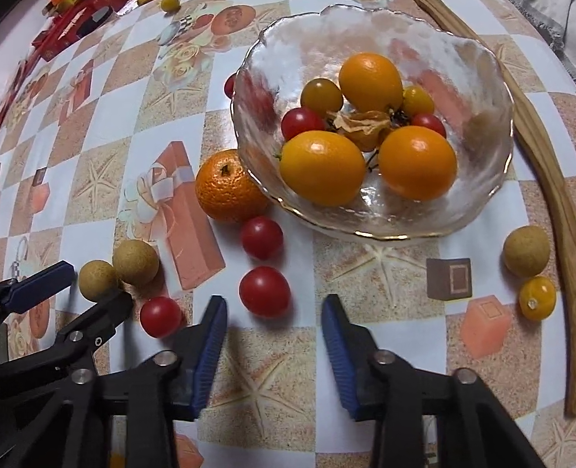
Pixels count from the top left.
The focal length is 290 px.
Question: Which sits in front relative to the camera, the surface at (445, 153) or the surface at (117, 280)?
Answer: The surface at (445, 153).

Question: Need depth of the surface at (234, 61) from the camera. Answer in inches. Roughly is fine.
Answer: 7 inches.

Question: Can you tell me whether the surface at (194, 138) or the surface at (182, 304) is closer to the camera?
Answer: The surface at (182, 304).

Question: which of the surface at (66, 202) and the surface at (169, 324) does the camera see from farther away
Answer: The surface at (66, 202).

